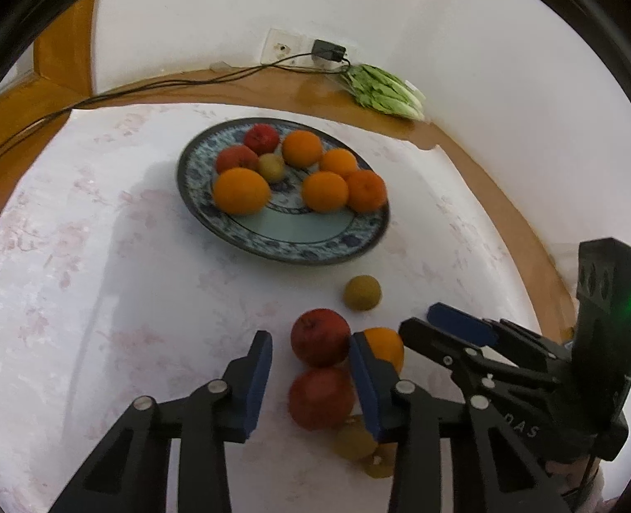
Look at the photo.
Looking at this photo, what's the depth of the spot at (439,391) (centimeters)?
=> About 15.1 cm
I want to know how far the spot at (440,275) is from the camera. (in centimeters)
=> About 21.9 cm
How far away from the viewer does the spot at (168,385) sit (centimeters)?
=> About 10.1 cm
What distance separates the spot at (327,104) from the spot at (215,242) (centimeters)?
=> About 34.6 cm
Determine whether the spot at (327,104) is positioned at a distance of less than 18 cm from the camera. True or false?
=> False
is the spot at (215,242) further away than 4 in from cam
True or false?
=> True
